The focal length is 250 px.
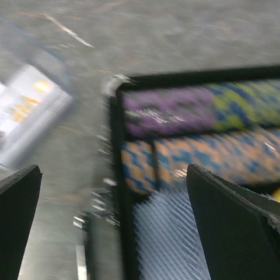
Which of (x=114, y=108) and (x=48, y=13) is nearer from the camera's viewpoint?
(x=114, y=108)

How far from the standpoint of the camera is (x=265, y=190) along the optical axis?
0.20 metres

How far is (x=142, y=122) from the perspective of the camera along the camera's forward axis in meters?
0.19

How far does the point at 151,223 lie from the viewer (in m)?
0.18

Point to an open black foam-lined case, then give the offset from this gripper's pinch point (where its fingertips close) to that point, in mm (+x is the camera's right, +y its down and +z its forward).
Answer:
(117, 146), offset (-1, -13, 37)

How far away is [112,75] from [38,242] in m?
0.17

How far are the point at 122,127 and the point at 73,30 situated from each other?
0.472ft

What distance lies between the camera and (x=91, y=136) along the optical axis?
23.0 cm

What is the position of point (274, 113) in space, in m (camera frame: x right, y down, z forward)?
(0.105, -0.021, 0.208)

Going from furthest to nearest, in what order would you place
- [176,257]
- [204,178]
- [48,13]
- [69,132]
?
[48,13], [69,132], [176,257], [204,178]

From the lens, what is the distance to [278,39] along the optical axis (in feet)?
0.93

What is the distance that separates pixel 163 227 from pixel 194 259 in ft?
0.10

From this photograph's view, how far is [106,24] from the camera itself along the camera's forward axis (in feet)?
0.89

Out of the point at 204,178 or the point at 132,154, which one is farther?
the point at 132,154

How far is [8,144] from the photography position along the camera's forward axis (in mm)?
219

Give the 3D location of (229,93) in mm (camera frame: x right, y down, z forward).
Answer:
(69, -37, 204)

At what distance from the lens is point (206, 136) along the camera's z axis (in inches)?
7.65
